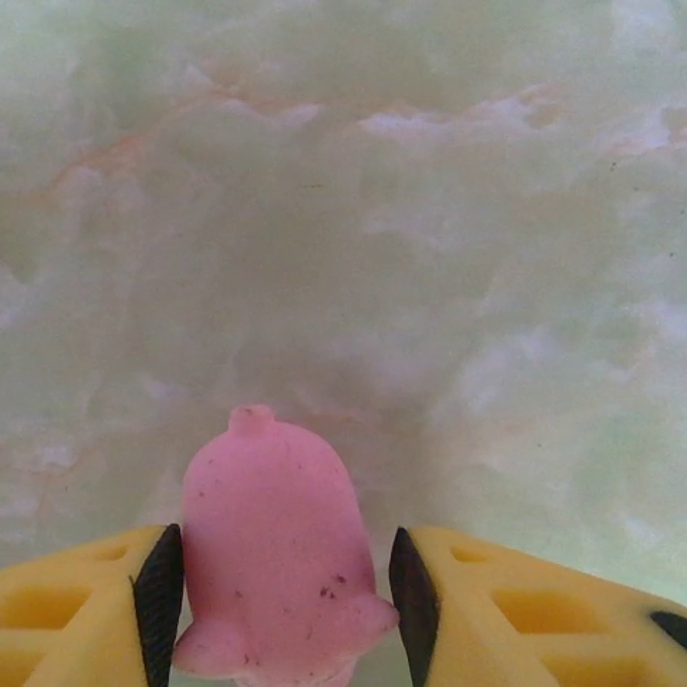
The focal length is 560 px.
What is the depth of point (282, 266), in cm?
11.5
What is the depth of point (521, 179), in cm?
11.7
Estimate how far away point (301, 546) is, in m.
0.084
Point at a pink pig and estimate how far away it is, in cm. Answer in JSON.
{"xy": [286, 607], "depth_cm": 8.2}
